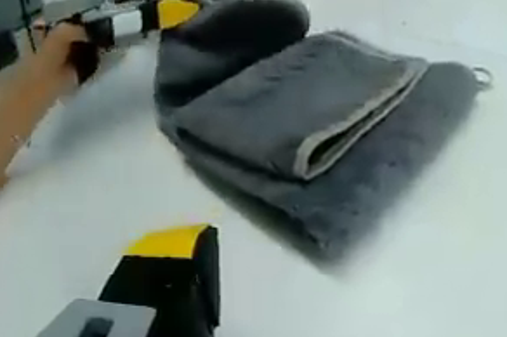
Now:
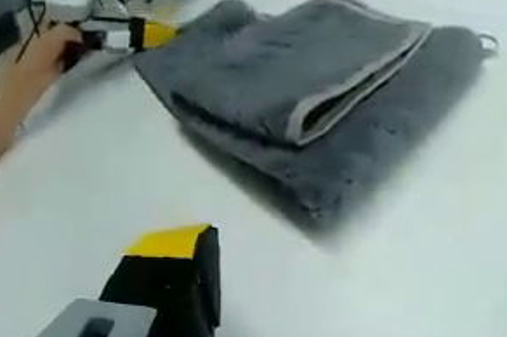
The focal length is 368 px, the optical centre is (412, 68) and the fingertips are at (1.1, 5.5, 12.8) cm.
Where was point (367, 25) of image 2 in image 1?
[364, 61]
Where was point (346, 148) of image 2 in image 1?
[350, 181]
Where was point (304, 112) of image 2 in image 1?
[310, 148]
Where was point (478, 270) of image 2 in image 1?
[477, 294]
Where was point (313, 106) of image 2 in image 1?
[318, 143]
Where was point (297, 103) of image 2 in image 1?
[303, 140]
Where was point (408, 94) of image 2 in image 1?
[407, 128]
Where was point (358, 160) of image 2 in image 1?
[361, 192]
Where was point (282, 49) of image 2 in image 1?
[284, 85]
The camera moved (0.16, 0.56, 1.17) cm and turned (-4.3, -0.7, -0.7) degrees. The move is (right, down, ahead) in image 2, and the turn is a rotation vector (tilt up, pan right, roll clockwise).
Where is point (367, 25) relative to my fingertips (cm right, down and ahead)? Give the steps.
Match in image 1: (364, 61)
Lens distortion: small
Corrected for the turn = (364, 61) rotated by (4.3, 0.7, 0.7) degrees = (369, 33)
Disparity in y = 33 - 25 = 8 px, too small to triangulate
Depth ≈ 27.8 cm
Right of the camera = (x - centre x) · depth / focal length = (367 - 412) · 27.8 / 368 = -3.4 cm
Down from the camera = (y - centre y) · depth / focal length = (25 - 68) · 27.8 / 368 = -3.2 cm
From the fingertips = (right, down, depth) - fingertips = (-3.4, -3.2, 27.8) - (1.1, 5.5, 12.8) = (-4.5, -8.7, 15.0) cm
If I closed now, would that point be between the fingertips? no
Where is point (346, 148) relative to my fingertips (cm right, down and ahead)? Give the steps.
Match in image 1: (350, 181)
Lens distortion: small
Corrected for the turn = (350, 181) rotated by (4.3, 0.7, 0.7) degrees = (355, 150)
Disparity in x = 355 - 346 = 9 px, too small to triangulate
Depth ≈ 17.4 cm
Right of the camera = (x - centre x) · depth / focal length = (346 - 412) · 17.4 / 368 = -3.1 cm
Down from the camera = (y - centre y) · depth / focal length = (148 - 68) · 17.4 / 368 = 3.8 cm
From the fingertips = (right, down, depth) - fingertips = (-3.1, 3.8, 17.4) - (1.1, 5.5, 12.8) = (-4.2, -1.7, 4.6) cm
If I closed now, would that point be between the fingertips? no
